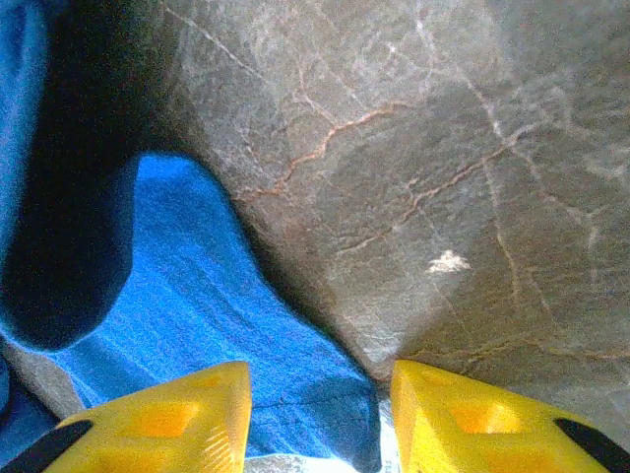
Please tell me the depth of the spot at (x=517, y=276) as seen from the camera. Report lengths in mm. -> I'd estimate 66 millimeters.
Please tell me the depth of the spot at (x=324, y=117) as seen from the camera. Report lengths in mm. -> I'd estimate 67 millimeters.
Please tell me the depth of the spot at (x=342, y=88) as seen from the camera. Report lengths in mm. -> I'd estimate 63 millimeters.
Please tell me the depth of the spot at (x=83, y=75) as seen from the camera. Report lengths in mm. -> I'd estimate 90 millimeters.
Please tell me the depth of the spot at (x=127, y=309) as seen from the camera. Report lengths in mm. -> I'd estimate 134 millimeters.
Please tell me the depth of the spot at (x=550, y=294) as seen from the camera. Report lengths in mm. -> I'd estimate 64 millimeters.
